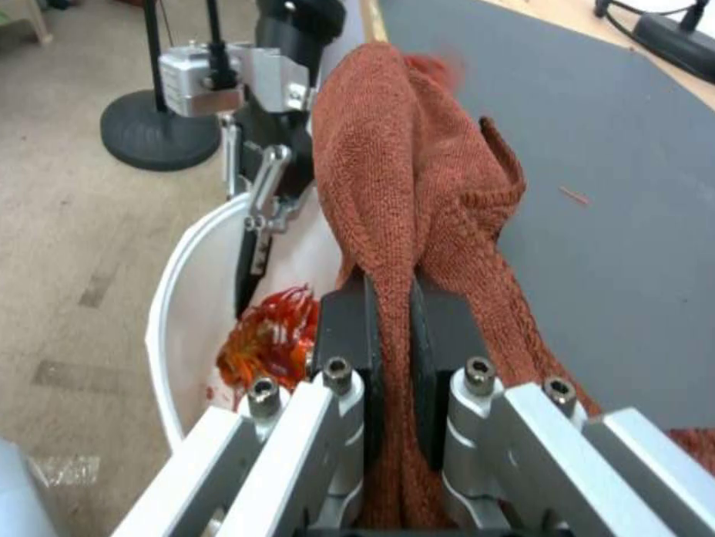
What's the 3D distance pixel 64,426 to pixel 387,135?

952 millimetres.

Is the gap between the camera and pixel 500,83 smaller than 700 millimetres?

Yes.

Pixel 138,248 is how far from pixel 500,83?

1099 millimetres.

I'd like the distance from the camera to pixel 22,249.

1025 millimetres.

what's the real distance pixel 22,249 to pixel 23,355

295 millimetres.

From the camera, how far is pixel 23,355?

857 millimetres.

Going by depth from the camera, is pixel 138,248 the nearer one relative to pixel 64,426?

No.

